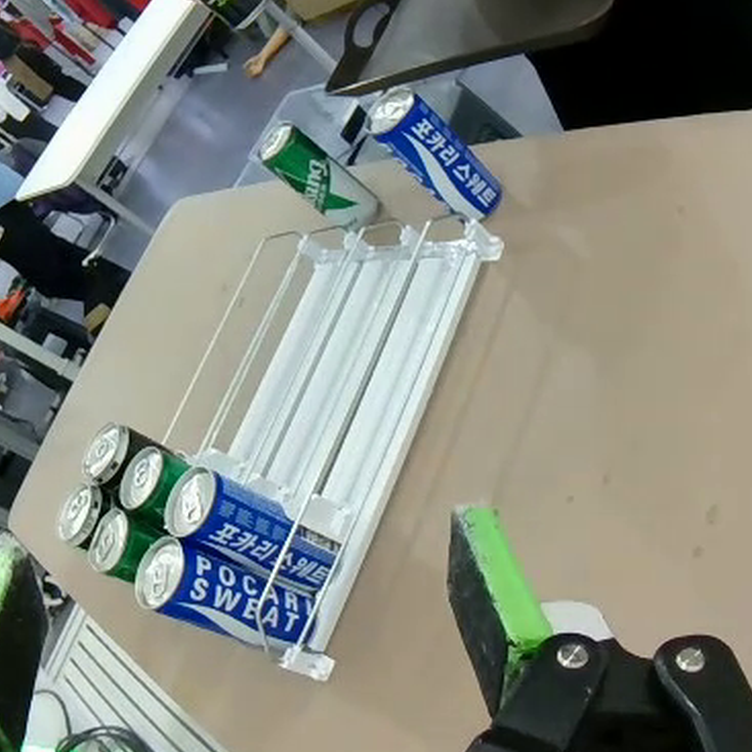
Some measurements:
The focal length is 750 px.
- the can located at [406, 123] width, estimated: 0.049 m
